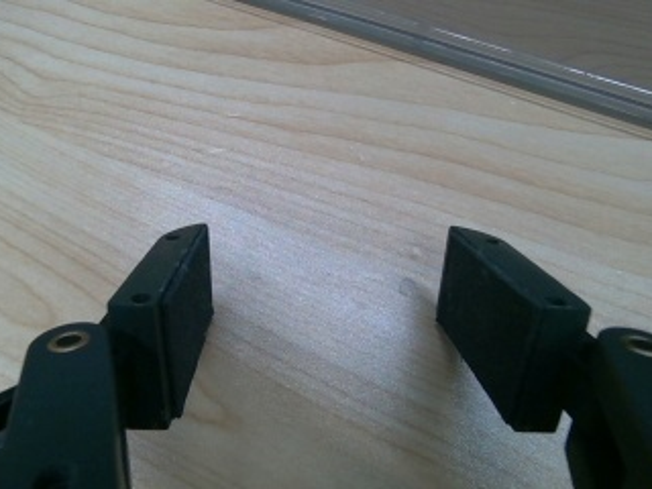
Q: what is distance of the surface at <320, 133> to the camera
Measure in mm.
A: 139 mm.
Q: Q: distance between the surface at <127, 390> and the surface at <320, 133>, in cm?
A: 9.7 cm.
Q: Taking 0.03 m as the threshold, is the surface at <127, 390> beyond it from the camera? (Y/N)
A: Y.
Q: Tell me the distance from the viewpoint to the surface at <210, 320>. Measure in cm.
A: 10.6 cm.
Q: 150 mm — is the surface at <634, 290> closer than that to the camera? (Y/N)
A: Y.
